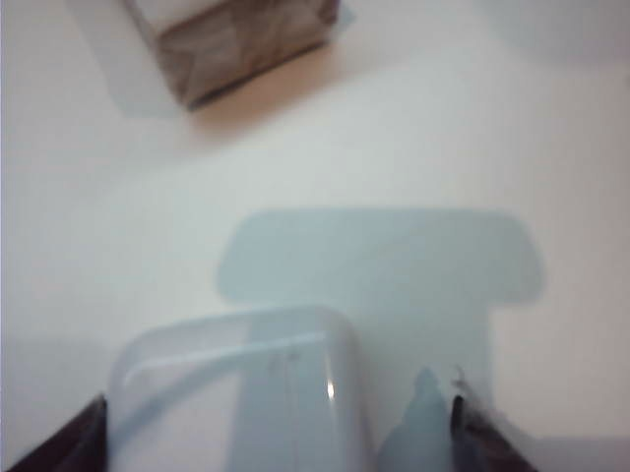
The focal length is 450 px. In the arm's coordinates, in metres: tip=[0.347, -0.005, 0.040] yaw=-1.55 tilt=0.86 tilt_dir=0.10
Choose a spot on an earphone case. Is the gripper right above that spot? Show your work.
Earphone case: pixel (237, 394)
Where the gripper would land: (279, 416)
Offset right in the image ≈ -0.007 m
Offset up in the image ≈ 0.004 m
Image right, in the arm's axes = (cos(yaw), sin(yaw)) = (cos(-1.55), sin(-1.55)) = (0.021, -1.000)
Image up, in the arm's axes = (-sin(yaw), cos(yaw)) = (1.000, 0.021)
Move = offset right × image right + offset up × image up = -0.007 × (0.021, -1.000) + 0.004 × (1.000, 0.021) = (0.004, 0.007) m
New position = tip + move = (0.347, -0.005) + (0.004, 0.007) = (0.351, 0.002) m
Length of the move = √(0.004² + 0.007²) = 0.008 m
Lined up (within 0.02 m)? 0.008 < 0.02, so yes
